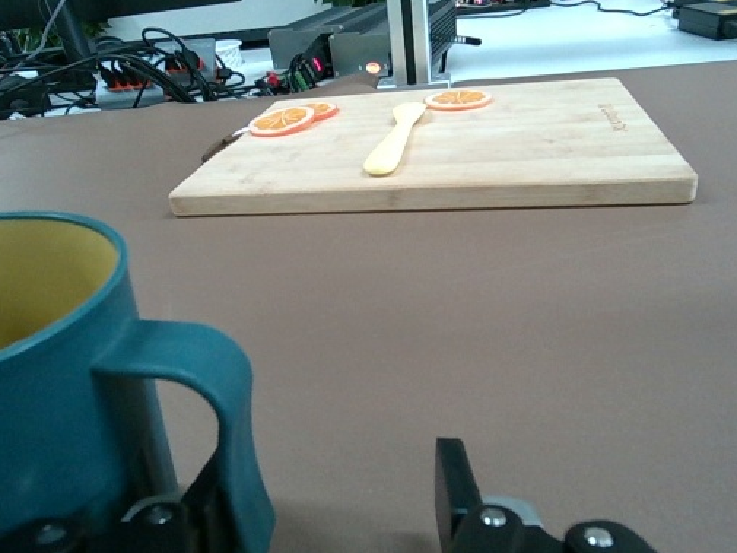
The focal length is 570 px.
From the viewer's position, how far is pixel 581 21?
0.925m

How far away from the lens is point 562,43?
0.790 m

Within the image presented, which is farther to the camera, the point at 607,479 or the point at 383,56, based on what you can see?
the point at 383,56

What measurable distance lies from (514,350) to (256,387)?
0.106 meters

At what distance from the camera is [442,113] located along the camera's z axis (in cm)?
47.3

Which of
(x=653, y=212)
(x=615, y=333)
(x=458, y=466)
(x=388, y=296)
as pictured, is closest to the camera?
(x=458, y=466)

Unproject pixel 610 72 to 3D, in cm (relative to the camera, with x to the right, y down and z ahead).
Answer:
(25.8, -21.7, 59.3)

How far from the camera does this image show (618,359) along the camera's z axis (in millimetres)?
217

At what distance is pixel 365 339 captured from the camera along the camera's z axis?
0.248 metres

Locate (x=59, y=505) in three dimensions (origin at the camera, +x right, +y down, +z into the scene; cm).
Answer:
(-6.1, 4.5, 11.1)

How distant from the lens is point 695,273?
26.0 cm

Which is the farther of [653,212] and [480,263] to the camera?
[653,212]

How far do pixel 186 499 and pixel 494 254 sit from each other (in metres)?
0.212

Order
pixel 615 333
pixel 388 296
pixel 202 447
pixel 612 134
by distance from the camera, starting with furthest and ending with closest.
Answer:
1. pixel 612 134
2. pixel 388 296
3. pixel 615 333
4. pixel 202 447

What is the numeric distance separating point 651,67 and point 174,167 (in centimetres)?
49.4

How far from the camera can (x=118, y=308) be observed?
11.4 cm

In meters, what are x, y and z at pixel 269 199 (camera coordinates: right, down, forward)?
(-0.064, -0.050, 0.369)

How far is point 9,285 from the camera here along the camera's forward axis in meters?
0.145

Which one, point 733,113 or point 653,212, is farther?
point 733,113

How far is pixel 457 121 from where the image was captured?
1.472ft

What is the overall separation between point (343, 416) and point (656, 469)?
105 mm

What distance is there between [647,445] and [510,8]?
115.7 cm

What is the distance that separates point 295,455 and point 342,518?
0.032 m
